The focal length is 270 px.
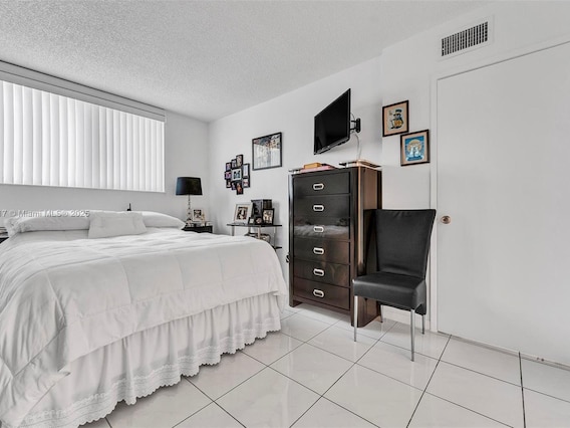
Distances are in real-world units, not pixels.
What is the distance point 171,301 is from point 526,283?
2.40m

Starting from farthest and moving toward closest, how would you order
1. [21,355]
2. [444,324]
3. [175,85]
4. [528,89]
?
[175,85]
[444,324]
[528,89]
[21,355]

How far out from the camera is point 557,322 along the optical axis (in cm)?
184

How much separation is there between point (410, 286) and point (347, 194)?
0.92 metres

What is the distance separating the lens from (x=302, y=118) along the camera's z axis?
342 cm

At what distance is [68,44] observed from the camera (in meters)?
2.47

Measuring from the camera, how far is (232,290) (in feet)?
6.18

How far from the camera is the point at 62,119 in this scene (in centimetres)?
319

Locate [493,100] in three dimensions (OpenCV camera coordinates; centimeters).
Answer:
(157, -85, 207)

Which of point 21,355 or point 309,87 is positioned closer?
point 21,355

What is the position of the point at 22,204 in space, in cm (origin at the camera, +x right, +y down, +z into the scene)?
(-286, -10, 293)

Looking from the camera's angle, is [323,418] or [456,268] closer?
[323,418]

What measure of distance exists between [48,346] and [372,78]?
3214 mm

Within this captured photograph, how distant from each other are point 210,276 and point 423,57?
256 cm

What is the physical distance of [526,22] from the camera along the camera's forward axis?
195 centimetres

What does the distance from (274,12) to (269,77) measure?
41.1 inches

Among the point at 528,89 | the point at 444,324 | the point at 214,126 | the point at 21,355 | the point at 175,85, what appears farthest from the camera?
the point at 214,126

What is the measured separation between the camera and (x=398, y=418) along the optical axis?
1.34 m

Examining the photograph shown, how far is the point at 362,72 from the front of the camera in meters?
2.91

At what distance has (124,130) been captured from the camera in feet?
12.3

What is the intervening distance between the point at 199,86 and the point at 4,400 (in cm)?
327

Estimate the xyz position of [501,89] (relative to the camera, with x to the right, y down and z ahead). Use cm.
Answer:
(161, -92, 204)

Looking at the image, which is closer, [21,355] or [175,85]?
[21,355]
